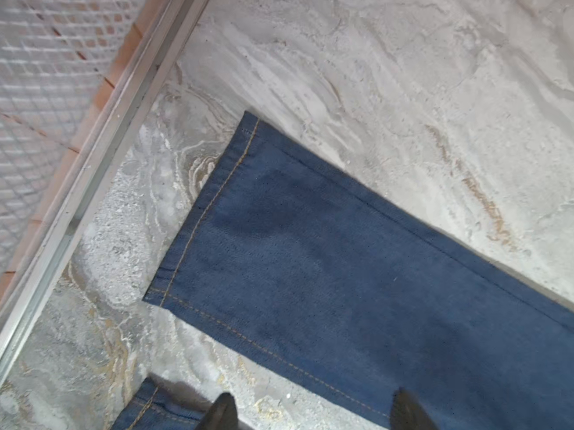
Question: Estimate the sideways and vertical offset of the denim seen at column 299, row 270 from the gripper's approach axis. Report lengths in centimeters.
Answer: Left: 0.8 cm, down: 4.1 cm.

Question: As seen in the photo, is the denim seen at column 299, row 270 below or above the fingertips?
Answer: Above.

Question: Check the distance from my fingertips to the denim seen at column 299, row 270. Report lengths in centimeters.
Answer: About 15.0 cm.

